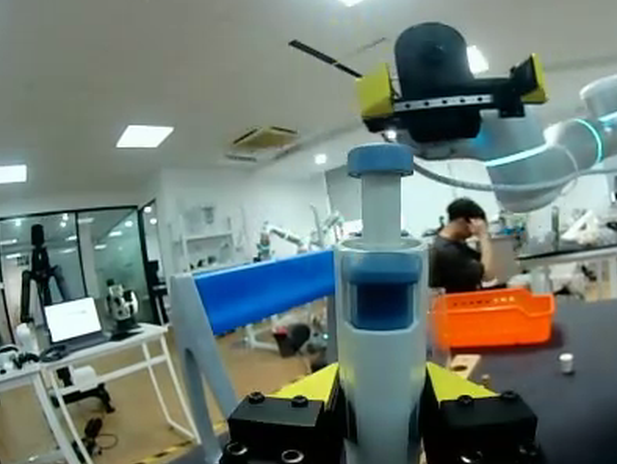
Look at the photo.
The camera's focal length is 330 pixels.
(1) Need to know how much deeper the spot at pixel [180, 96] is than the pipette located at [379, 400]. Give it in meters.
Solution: around 2.83 metres
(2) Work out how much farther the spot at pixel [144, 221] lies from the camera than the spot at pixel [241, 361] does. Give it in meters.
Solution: around 2.52 metres
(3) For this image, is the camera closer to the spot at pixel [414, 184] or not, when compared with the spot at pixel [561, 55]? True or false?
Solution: false
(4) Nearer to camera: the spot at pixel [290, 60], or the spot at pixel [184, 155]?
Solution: the spot at pixel [290, 60]
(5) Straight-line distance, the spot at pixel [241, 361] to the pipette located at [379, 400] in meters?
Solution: around 3.44 metres
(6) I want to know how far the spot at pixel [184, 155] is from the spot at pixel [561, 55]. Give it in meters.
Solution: around 4.99 metres
